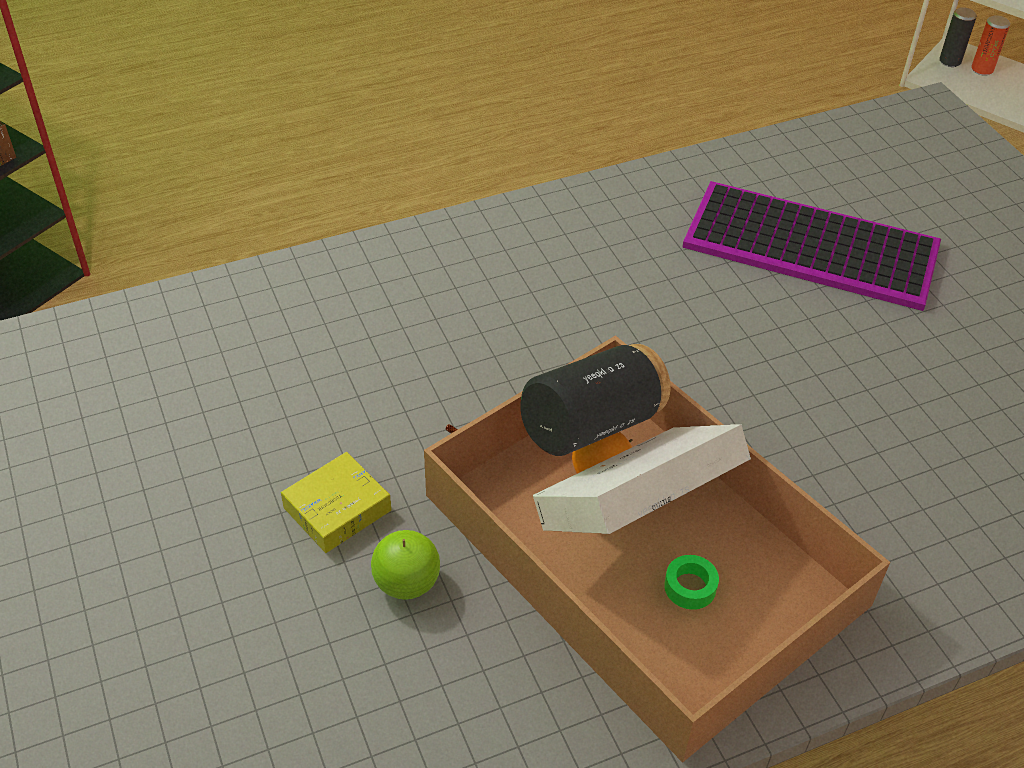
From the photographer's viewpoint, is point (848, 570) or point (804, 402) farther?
point (804, 402)

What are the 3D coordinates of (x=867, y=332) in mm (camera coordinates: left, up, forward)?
(-421, 61, 1487)

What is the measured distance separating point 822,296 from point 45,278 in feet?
5.287

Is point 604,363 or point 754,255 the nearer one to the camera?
point 604,363

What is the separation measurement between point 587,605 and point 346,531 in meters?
0.252

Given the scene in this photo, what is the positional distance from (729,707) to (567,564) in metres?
0.225

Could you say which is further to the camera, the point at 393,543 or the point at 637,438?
the point at 637,438

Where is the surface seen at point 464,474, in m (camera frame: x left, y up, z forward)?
(0.050, -0.095, 1.326)

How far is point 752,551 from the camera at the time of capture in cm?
126.7

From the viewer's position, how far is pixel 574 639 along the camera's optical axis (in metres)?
1.178

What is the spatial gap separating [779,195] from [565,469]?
55.4cm

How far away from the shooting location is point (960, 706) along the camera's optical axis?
6.213ft

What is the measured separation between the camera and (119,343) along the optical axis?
4.760 ft

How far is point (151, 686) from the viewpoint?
115.6 cm

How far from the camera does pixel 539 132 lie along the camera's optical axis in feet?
9.332

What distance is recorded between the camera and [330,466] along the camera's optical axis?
1.298 metres

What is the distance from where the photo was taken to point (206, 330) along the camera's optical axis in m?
1.468
